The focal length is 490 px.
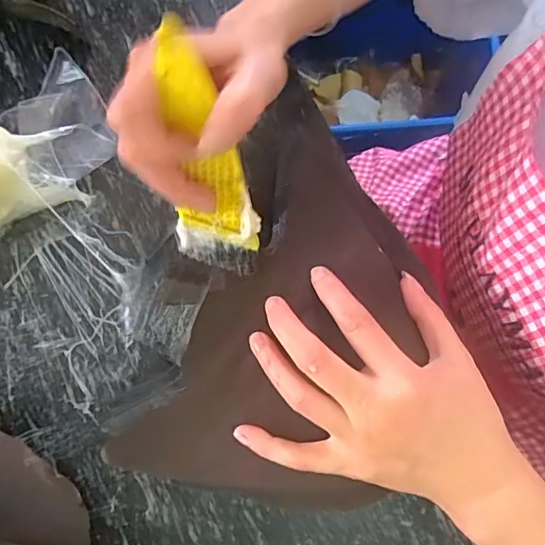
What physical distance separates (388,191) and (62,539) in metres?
0.44

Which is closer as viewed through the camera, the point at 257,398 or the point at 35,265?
the point at 257,398

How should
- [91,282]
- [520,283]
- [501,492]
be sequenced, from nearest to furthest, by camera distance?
[501,492] < [520,283] < [91,282]

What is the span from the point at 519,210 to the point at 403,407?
120 mm

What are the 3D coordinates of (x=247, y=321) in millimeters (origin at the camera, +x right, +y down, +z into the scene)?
(-15, 29, 288)

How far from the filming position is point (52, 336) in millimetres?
341

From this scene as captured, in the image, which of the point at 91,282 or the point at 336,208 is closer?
the point at 336,208

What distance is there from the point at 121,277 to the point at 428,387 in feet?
0.59

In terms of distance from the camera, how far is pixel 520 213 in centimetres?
25.9

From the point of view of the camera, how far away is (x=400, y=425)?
24.6cm

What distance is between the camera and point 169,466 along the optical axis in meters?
0.28

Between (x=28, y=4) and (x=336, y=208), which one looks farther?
(x=28, y=4)

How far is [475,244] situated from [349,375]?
126mm

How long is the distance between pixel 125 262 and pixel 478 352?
0.995 feet

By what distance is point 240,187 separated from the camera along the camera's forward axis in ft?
0.84

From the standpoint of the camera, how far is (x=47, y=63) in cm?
38.1

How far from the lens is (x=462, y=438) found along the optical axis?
24.3 centimetres

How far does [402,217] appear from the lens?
1.655ft

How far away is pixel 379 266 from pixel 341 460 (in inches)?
4.42

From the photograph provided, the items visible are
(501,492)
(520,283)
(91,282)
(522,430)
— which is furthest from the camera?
(522,430)

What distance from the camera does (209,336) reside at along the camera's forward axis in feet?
0.93

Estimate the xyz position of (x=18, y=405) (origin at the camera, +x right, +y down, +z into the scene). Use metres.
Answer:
(-0.174, 0.091, 0.333)

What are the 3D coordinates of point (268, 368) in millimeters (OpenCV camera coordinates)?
(-2, 52, 268)
